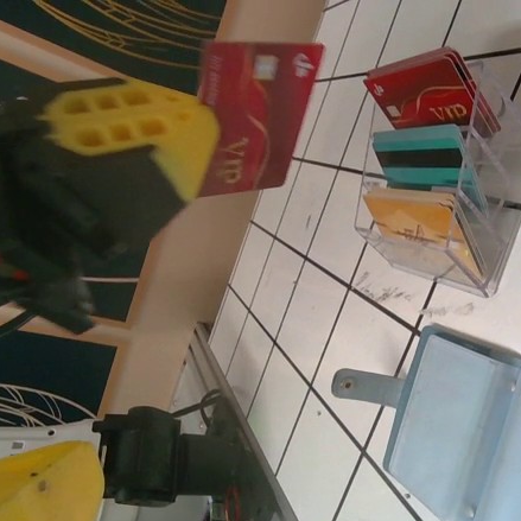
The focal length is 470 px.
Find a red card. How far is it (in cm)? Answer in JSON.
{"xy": [264, 109], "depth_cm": 20.8}
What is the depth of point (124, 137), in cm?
18.4
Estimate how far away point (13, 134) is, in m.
0.176
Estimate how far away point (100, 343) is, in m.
0.723
